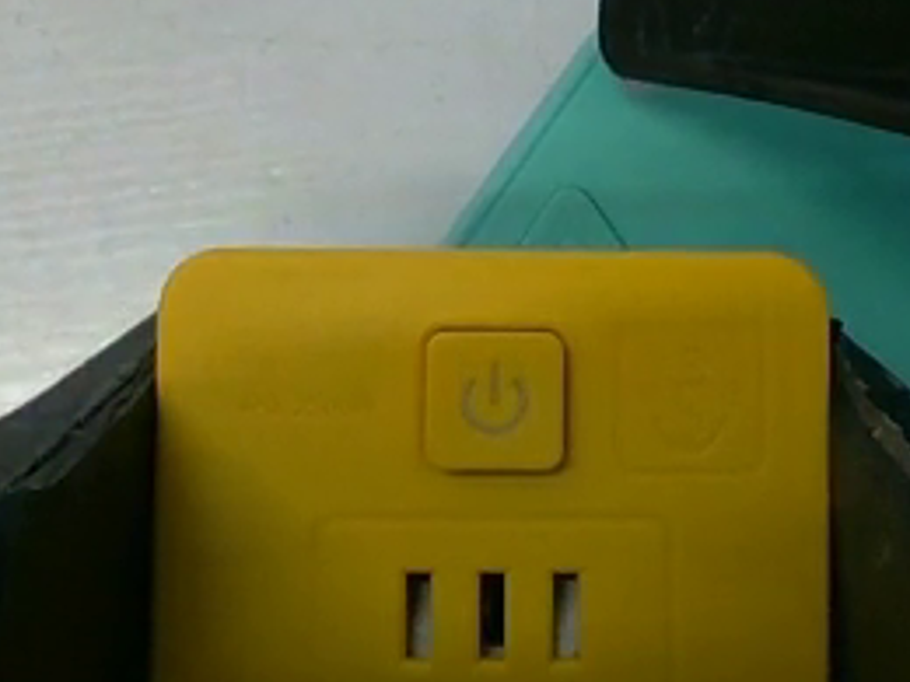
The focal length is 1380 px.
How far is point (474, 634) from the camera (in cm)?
11.4
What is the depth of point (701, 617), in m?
0.12
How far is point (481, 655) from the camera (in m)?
0.11
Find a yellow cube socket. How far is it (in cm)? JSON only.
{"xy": [491, 533], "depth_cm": 11.5}
